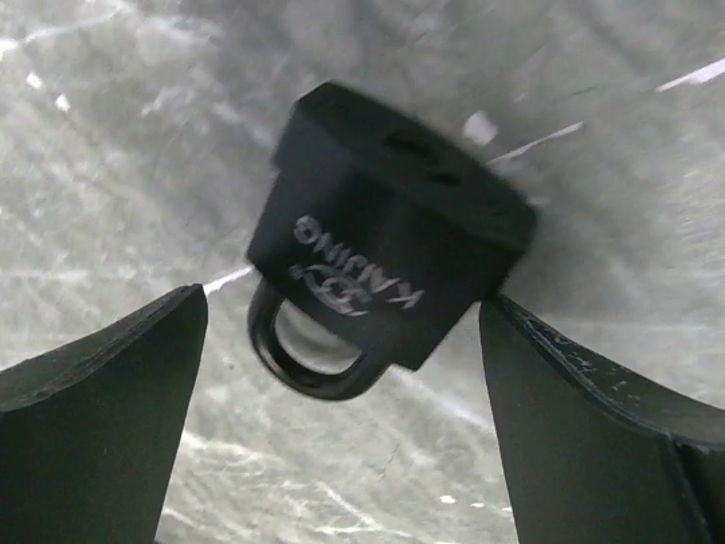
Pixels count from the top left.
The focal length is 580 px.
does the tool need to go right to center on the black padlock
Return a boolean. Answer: true
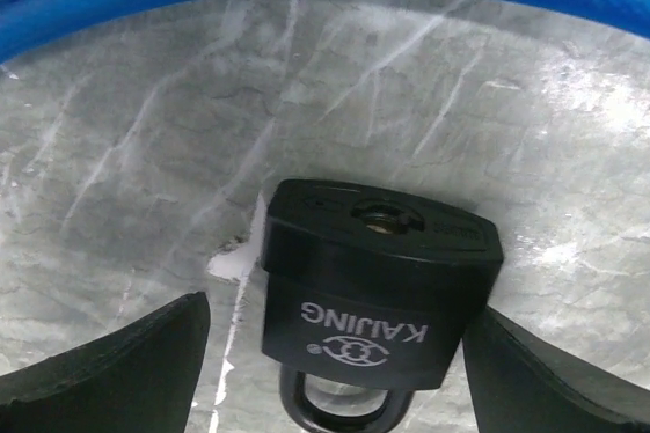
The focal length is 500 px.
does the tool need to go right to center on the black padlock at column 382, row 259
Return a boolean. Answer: true
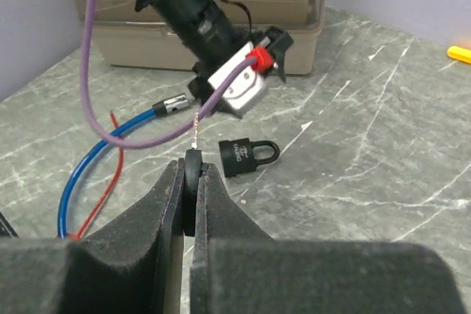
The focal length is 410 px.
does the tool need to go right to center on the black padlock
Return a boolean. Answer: true
